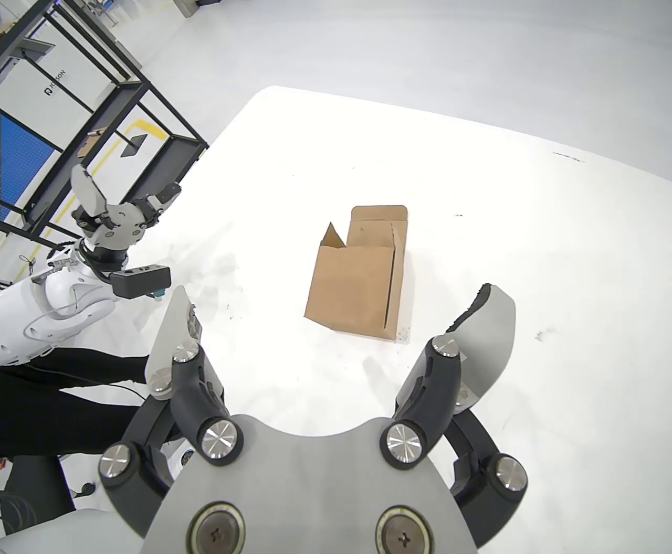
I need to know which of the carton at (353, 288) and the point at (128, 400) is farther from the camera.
point at (128, 400)
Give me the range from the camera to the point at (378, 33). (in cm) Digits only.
156.4
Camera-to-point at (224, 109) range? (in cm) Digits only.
184.5
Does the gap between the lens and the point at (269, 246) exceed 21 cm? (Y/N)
Y.
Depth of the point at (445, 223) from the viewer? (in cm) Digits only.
31.7
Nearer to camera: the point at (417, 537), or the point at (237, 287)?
point at (417, 537)
